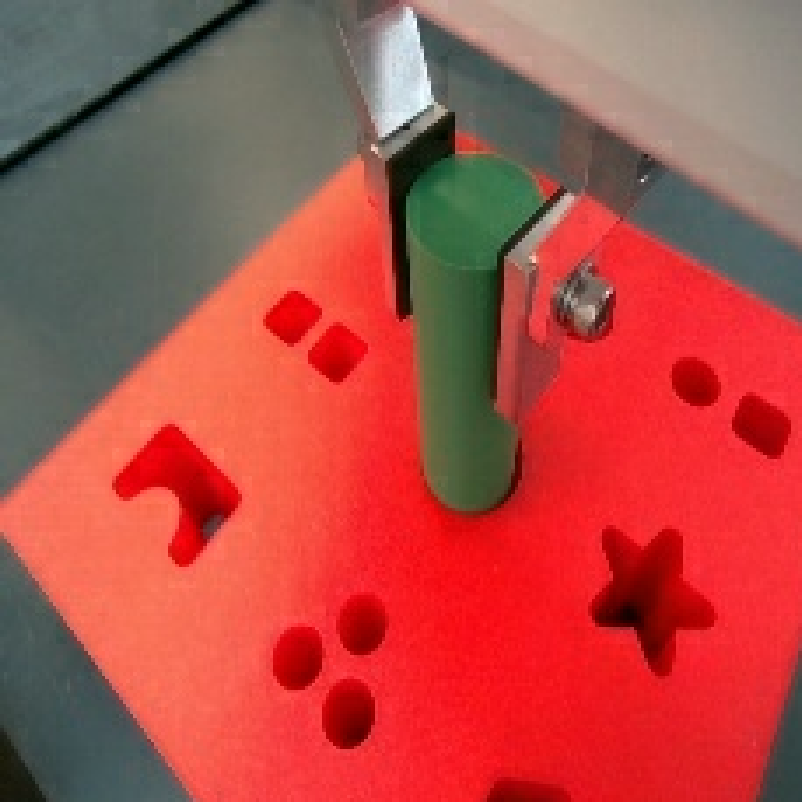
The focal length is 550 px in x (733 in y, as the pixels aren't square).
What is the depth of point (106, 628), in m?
0.164
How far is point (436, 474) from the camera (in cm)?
17.1
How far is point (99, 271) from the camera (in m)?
0.305
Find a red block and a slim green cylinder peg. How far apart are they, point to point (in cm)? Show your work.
Red block: at (348, 670), depth ≈ 15.8 cm
Slim green cylinder peg: at (464, 211), depth ≈ 12.4 cm
Offset across the image ≈ 9.4 cm
Depth offset = 15.8 - 12.4 = 3.4 cm
Straight-line distance = √(offset across the image² + depth offset²) = √(9.4² + 3.4²) = 10.0 cm
